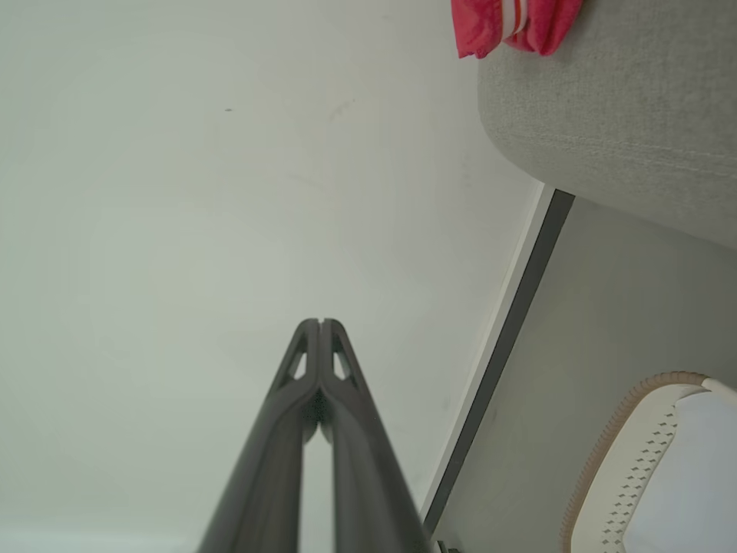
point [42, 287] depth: 59.7 centimetres
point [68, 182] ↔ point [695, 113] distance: 72.9 centimetres
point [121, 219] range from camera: 58.6 centimetres
